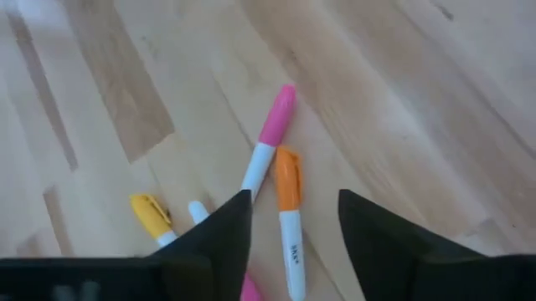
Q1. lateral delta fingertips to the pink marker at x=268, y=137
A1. Left 1 cm.

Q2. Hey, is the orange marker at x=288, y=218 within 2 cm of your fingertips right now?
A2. No.

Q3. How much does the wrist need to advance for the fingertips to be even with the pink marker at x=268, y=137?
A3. 6 cm.

